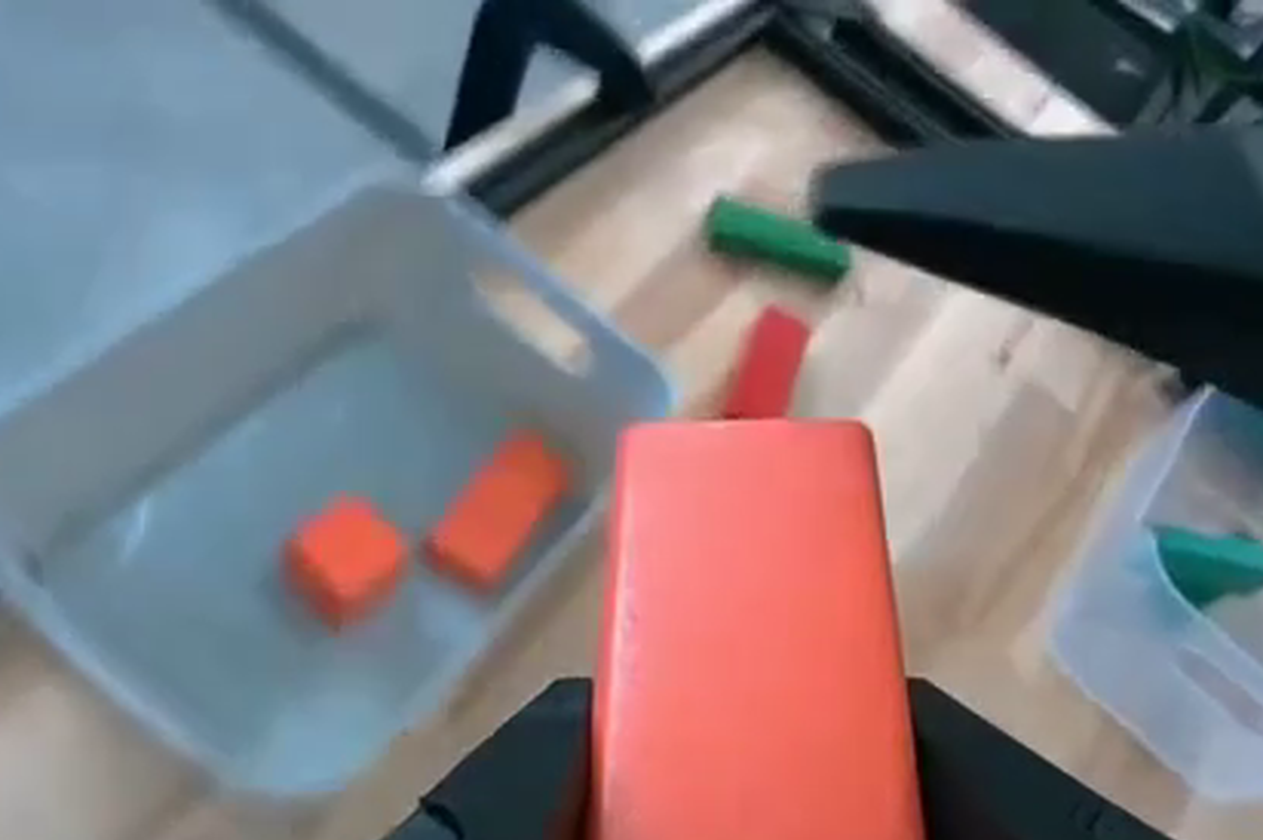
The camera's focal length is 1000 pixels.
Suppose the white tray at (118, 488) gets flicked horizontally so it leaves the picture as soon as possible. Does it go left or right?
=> left
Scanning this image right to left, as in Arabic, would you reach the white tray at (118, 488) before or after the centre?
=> after
